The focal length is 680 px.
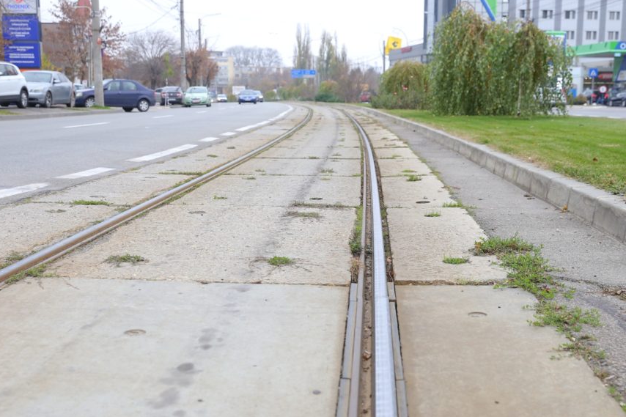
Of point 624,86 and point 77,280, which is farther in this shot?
point 624,86

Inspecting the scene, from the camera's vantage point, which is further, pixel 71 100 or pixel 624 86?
pixel 624 86

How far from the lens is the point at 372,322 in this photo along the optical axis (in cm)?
344

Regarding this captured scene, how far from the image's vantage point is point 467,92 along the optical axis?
24.6 m

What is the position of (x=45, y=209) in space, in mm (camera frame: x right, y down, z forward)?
(-2411, 14, 6221)

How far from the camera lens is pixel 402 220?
6244mm

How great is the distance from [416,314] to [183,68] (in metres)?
51.1

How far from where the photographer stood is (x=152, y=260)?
14.9 feet

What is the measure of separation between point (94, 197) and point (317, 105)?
172 ft

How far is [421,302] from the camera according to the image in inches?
151

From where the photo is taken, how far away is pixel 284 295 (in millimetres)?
3853

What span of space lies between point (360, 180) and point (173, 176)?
95.1 inches

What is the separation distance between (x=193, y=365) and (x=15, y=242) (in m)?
2.61

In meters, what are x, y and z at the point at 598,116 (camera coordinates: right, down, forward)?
(10.95, -3.51, 25.90)

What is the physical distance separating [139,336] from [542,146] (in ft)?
31.2

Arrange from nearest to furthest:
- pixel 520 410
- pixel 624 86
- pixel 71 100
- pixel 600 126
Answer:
pixel 520 410
pixel 600 126
pixel 71 100
pixel 624 86

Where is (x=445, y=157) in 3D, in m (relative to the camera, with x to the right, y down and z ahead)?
(2.43, -0.93, 12.48)

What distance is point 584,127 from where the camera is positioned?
1653 centimetres

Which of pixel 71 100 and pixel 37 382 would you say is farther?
pixel 71 100

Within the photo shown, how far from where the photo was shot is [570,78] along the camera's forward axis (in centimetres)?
2210

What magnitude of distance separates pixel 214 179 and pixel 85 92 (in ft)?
90.6

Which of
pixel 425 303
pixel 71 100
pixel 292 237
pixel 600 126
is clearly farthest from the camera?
pixel 71 100

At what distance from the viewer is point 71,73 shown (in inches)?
2189
